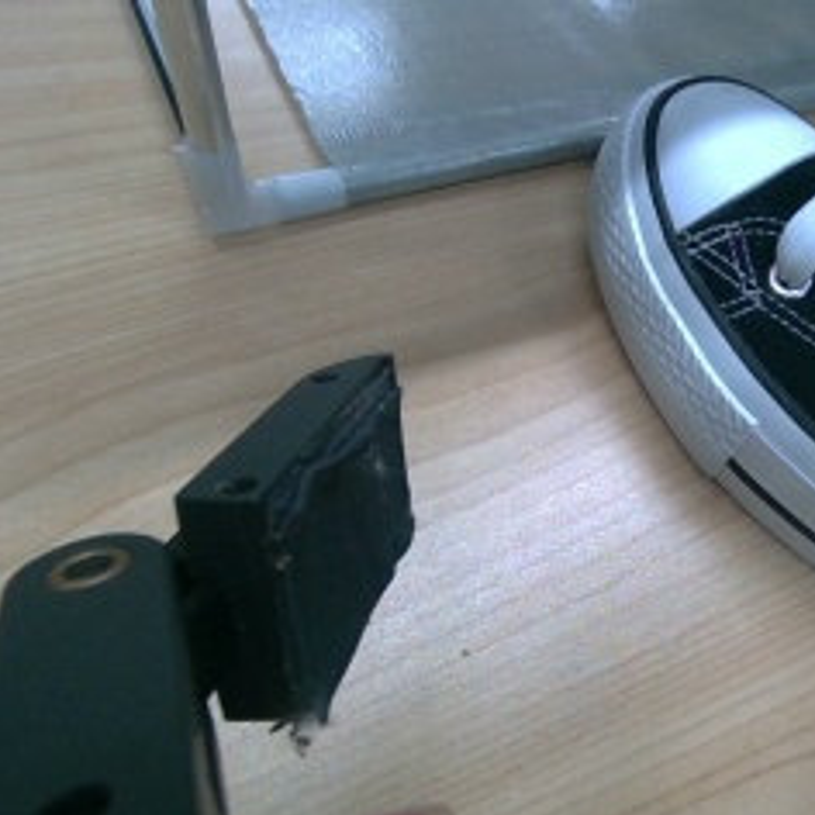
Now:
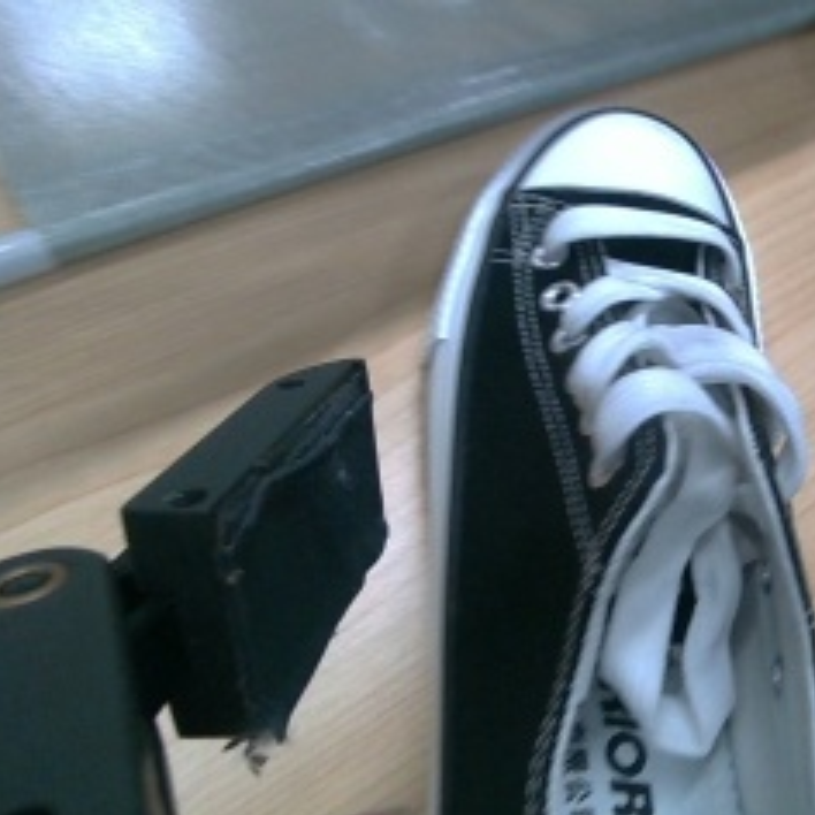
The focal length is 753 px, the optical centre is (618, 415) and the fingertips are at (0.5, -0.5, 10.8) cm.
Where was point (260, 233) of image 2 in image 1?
[525, 198]
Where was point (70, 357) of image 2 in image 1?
[352, 291]
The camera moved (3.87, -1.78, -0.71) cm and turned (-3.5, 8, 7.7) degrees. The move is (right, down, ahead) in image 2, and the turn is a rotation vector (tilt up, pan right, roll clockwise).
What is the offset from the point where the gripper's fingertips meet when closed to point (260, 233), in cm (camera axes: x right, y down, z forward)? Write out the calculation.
Match in image 1: (525, 198)
Lens distortion: small
Corrected for the turn = (525, 198) rotated by (3.5, -8, -7.7) degrees = (380, 162)
Shift in x = 380 − 260 = 120 px
Pixels from centre = 380 − 618 = -238 px
Depth = (focal length × move right − pixels from centre × move ahead) / shift = (753 × 3.87 − (-238) × (-0.71)) / 120 = (2914.11 − 168.98) / 120 = 2745.13 / 120 = 22.9 cm
Right of the camera = (x − centre x) × depth / focal length = (260 − 618) × 22.9 / 753 = -10.9 cm
Down from the camera = (y − centre y) × depth / focal length = (233 − 415) × 22.9 / 753 = -5.5 cm
From the fingertips = (right, down, depth) − fingertips = (-10.9, -5.5, 22.9) − (0.5, -0.5, 10.8) = (-11.4, -5.0, 12.1) cm
Between the fingers? no
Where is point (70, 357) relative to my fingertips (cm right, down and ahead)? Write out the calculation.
Match in image 1: (352, 291)
Lens distortion: small
Corrected for the turn = (352, 291) rotated by (3.5, -8, -7.7) degrees = (204, 281)
Shift in x = 204 − 70 = 134 px
Pixels from centre = 204 − 618 = -414 px
Depth = (focal length × move right − pixels from centre × move ahead) / shift = (753 × 3.87 − (-414) × (-0.71)) / 134 = (2914.11 − 293.94) / 134 = 2620.17 / 134 = 19.6 cm
Right of the camera = (x − centre x) × depth / focal length = (70 − 618) × 19.6 / 753 = -14.3 cm
Down from the camera = (y − centre y) × depth / focal length = (357 − 415) × 19.6 / 753 = -1.5 cm
From the fingertips = (right, down, depth) − fingertips = (-14.3, -1.5, 19.6) − (0.5, -0.5, 10.8) = (-14.8, -1.0, 8.8) cm
Between the fingers? no
